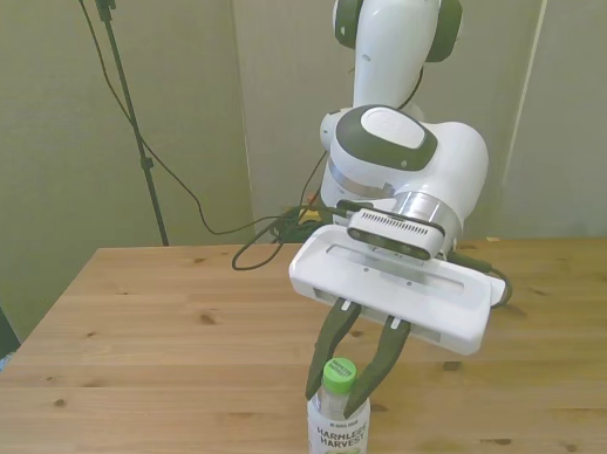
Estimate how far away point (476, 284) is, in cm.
42.1
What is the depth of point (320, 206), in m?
0.599
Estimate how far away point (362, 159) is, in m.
0.481
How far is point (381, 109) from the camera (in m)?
0.495
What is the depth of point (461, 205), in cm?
47.7
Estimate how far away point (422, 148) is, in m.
0.476
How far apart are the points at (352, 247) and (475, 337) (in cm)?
15.2
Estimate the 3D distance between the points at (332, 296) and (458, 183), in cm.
17.6
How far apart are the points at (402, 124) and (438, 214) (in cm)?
10.8
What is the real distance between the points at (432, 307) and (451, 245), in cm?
8.0
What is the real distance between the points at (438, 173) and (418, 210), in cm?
5.5
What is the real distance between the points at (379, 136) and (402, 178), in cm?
5.0
